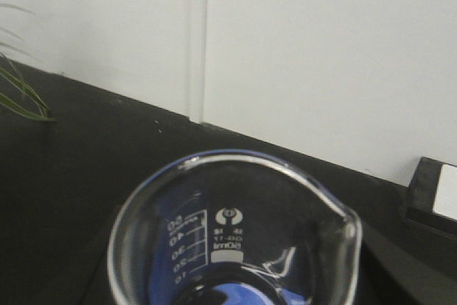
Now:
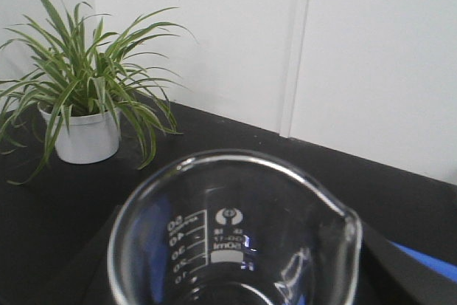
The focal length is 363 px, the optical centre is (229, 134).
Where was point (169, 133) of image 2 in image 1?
[35, 119]
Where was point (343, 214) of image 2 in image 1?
on the gripper
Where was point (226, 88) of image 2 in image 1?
[122, 58]
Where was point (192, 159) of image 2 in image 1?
moved
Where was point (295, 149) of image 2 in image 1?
[204, 140]
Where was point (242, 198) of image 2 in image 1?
moved
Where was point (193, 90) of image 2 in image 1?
[83, 60]
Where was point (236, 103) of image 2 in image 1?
[136, 78]
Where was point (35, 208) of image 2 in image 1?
out of view
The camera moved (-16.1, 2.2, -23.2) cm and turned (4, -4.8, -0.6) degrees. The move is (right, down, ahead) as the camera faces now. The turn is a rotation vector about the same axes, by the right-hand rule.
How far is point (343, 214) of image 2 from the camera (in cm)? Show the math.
In image 1: it moves with the camera, so can't triangulate
Depth by eye ≈ 9.7 cm
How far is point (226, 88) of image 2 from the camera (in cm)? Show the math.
In image 1: (122, 58)
Lens distortion: small
Without the rotation = (122, 58) rotated by (-4, 4.8, 0.6) degrees = (156, 84)
Parallax in x = 156 - 226 = -70 px
Pixels from centre = 156 - 229 = -73 px
Depth = (focal length · move right - pixels from centre · move ahead) / parallax = (363 · (-16.1) - (-73) · (-23.2)) / (-70) = (-5844.3 - 1693.6) / (-70) = -7537.9 / (-70) = 107.7 cm
